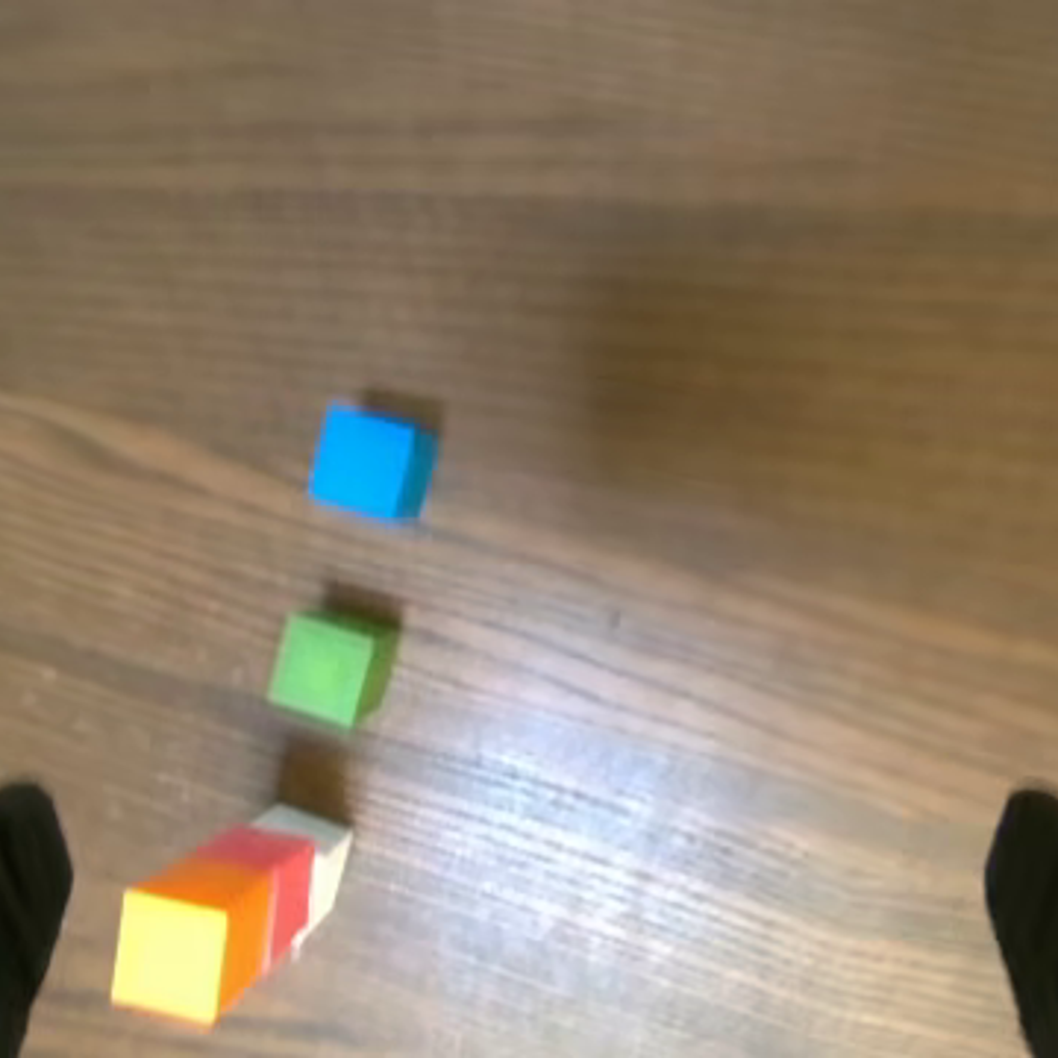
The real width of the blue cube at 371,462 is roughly 4cm.
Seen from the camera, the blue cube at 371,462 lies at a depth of 28cm.
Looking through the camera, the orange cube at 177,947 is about 22cm away.
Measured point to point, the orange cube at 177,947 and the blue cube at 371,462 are 14cm apart.
